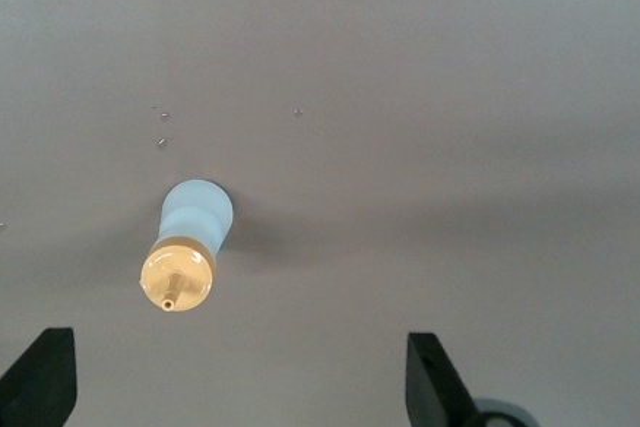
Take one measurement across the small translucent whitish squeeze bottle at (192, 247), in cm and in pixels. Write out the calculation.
Real span ≈ 4.6 cm
Edges: (158, 236), (215, 255)
Span in the image = √((215 − 158)² + (255 − 236)²) = 60 px
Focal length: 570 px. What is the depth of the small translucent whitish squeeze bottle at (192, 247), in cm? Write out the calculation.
Depth = focal length × real span / span in the image = 570 × 4.6 / 60 = 43.7 cm
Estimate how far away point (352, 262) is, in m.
0.59
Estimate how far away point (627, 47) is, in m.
0.55
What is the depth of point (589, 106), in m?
0.56
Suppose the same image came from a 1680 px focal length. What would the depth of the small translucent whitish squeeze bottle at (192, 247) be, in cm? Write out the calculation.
Depth = focal length × real span / span in the image = 1680 × 4.6 / 60 = 128.8 cm
